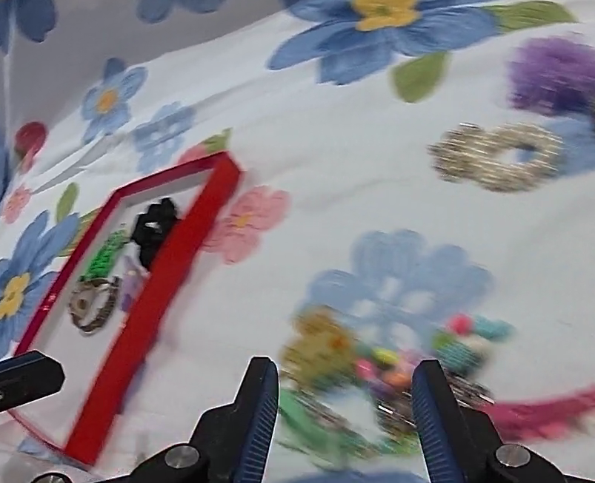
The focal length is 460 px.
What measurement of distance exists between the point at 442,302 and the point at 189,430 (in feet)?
0.538

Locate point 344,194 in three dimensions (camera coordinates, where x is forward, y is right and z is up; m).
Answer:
(0.318, 0.033, 0.033)

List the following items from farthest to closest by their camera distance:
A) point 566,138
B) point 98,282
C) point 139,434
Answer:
point 98,282
point 139,434
point 566,138

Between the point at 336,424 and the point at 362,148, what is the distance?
208mm

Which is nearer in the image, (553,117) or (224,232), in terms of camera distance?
(553,117)

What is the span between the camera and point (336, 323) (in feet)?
0.753

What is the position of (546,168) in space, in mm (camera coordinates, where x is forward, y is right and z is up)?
(235, 144, 44)

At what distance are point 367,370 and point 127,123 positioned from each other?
53.4 centimetres

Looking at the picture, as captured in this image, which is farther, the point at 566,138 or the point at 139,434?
the point at 139,434

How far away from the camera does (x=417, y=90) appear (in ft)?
1.150

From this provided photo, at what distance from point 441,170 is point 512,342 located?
0.132m

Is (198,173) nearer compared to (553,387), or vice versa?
(553,387)

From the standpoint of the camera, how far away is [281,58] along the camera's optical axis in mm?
501

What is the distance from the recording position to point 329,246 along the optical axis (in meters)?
0.294

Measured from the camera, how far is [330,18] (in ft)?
1.622

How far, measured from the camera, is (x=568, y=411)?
0.493 feet

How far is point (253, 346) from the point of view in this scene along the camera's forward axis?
27.3cm

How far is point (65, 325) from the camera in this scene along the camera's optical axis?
0.427 metres

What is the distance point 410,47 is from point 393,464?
1.212 ft

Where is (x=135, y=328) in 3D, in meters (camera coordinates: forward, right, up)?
(0.313, -0.118, -0.062)

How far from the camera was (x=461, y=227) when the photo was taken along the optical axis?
24.7 cm

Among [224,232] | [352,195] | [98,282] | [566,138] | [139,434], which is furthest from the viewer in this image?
[98,282]

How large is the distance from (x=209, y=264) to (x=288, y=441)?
175 millimetres
